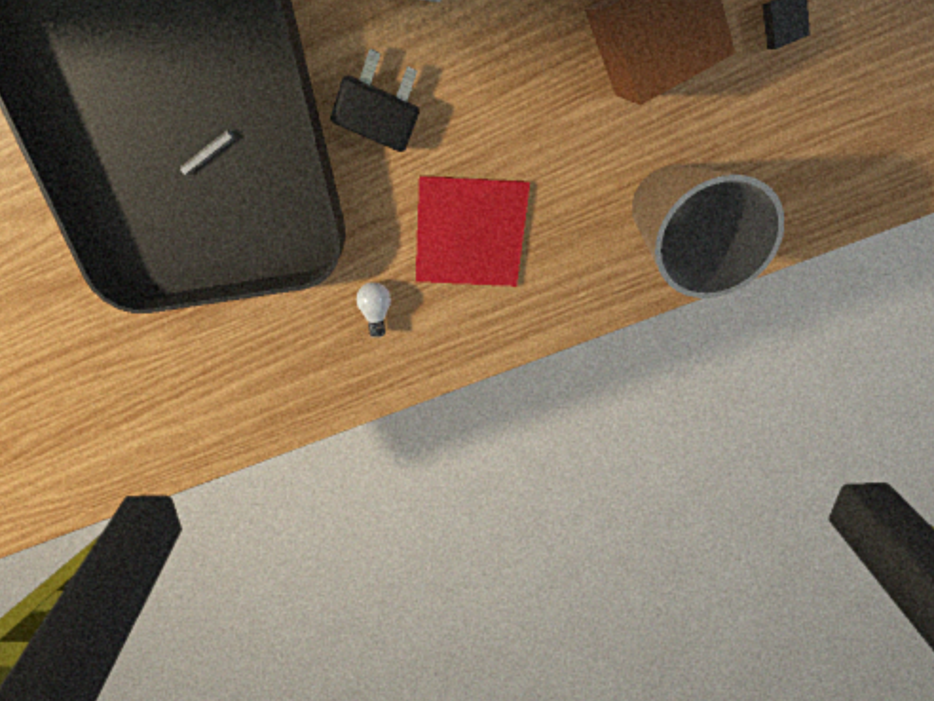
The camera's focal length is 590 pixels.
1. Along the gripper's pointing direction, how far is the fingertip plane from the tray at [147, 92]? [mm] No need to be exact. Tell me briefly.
About 302 mm along the axis.
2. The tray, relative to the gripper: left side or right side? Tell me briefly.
Easy: left.
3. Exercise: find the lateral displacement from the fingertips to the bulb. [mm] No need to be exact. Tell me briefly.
51 mm left to line up with the bulb.
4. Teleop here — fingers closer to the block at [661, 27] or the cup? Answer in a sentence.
The closer one is the block.
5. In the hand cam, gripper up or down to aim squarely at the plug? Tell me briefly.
Up.
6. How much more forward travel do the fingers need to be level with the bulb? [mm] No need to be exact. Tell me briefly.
Approximately 283 mm.
